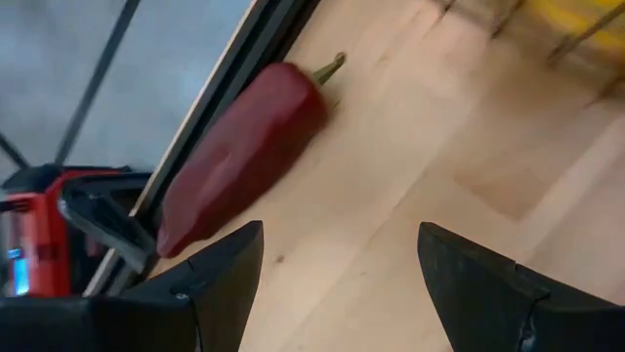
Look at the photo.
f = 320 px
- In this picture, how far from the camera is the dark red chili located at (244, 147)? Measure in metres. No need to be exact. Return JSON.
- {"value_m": 0.15}
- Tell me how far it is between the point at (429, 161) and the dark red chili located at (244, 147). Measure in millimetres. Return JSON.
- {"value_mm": 89}
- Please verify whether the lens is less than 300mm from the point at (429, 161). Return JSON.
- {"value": true}
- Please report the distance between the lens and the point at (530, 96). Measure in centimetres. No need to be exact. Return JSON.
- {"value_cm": 14}
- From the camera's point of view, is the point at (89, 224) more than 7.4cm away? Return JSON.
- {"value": true}
